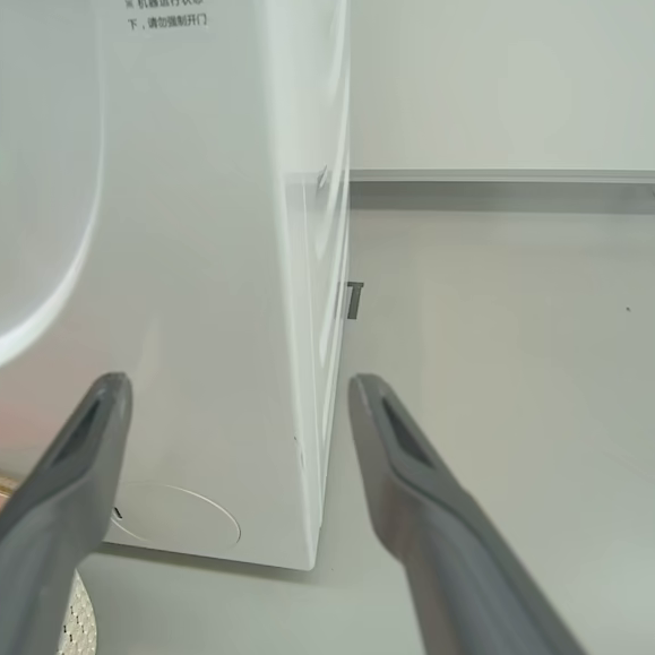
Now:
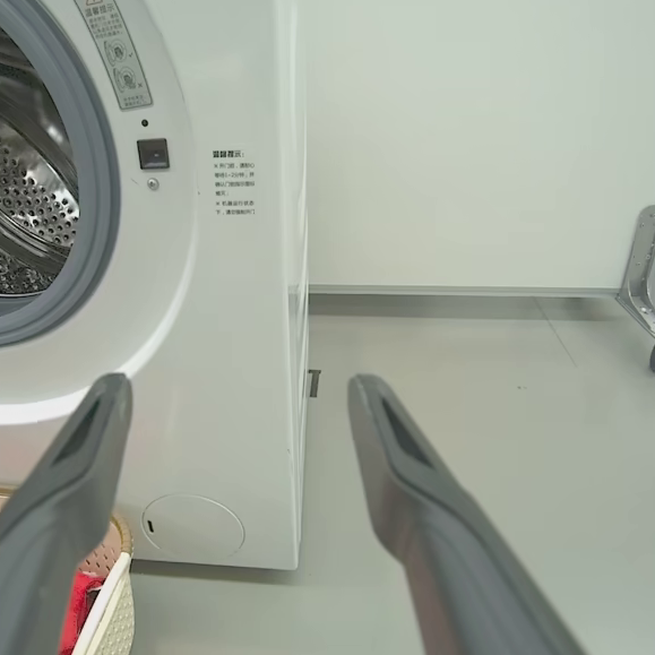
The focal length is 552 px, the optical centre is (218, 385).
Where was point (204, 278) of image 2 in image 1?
[132, 158]
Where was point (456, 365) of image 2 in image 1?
[542, 277]
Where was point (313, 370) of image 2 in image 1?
[354, 283]
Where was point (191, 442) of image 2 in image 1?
[152, 416]
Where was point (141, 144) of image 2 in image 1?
out of view
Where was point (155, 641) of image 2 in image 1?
[125, 652]
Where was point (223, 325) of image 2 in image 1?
[176, 242]
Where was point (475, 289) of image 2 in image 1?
[575, 172]
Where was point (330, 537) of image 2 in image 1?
[361, 517]
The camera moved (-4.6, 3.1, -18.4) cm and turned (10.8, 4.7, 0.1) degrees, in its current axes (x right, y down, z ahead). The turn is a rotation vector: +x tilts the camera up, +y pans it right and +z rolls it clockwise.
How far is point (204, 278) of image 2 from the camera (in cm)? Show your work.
In image 1: (132, 158)
Lens distortion: small
Corrected for the turn = (132, 158) rotated by (-10.8, -4.7, -0.1) degrees = (91, 270)
Parallax in x = 91 - 204 = -113 px
Pixels from centre = 91 - 218 = -127 px
Depth = (focal length · move right - pixels from centre · move ahead) / parallax = (552 · (-4.6) - (-127) · (-18.4)) / (-113) = (-2539.2 - 2336.8) / (-113) = -4876 / (-113) = 43.2 cm
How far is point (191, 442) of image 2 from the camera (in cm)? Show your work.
In image 1: (152, 416)
Lens distortion: small
Corrected for the turn = (152, 416) rotated by (-10.8, -4.7, -0.1) degrees = (103, 524)
Parallax in x = 103 - 191 = -88 px
Pixels from centre = 103 - 218 = -115 px
Depth = (focal length · move right - pixels from centre · move ahead) / parallax = (552 · (-4.6) - (-115) · (-18.4)) / (-88) = (-2539.2 - 2116) / (-88) = -4655.2 / (-88) = 52.9 cm
